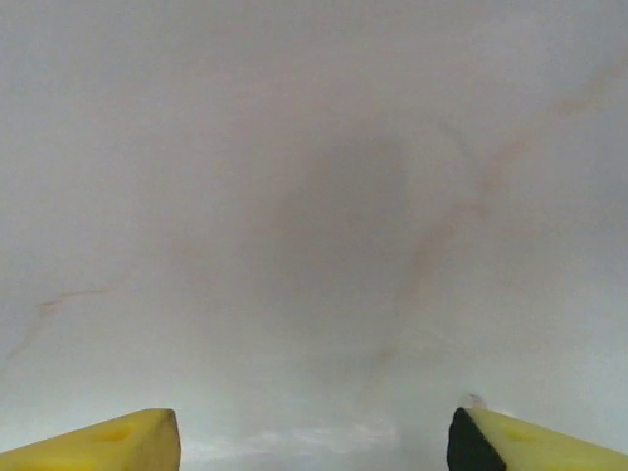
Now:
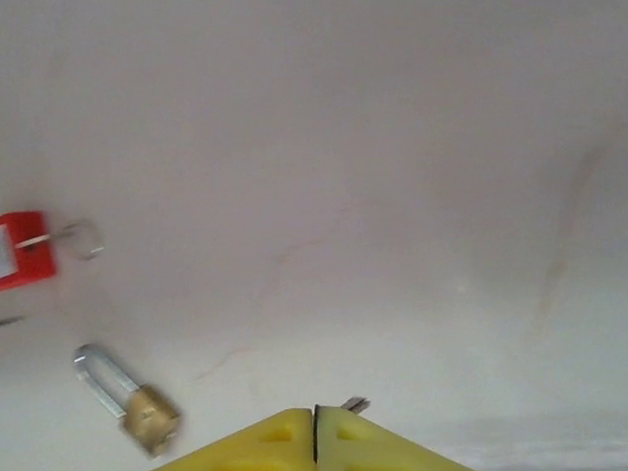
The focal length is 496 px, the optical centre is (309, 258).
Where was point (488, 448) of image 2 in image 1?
out of view
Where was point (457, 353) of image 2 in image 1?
[274, 434]
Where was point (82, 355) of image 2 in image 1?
out of view
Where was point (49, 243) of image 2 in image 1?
out of view
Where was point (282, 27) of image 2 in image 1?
out of view
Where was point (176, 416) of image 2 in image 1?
out of view
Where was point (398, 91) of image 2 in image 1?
[233, 111]
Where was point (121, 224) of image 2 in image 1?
out of view
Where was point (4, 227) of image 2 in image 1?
out of view
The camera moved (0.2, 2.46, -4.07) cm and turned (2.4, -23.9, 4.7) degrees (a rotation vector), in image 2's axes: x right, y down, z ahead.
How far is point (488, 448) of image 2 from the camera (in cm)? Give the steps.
In image 1: out of view, so can't triangulate
Depth by eye ≈ 18.4 cm
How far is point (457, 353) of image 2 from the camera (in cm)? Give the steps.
In image 1: (274, 434)
Lens distortion: small
Corrected for the turn = (274, 434) rotated by (-2.4, 23.9, -4.7) degrees = (507, 464)
Parallax in y = 464 − 353 = 111 px
Pixels from centre = 464 − 258 = 206 px
Depth = (focal length × move down − pixels from centre × move ahead) / parallax = (496 × 2.46 − 206 × (-4.07)) / 111 = (1220.16 − (-838.42)) / 111 = 2058.58 / 111 = 18.5 cm
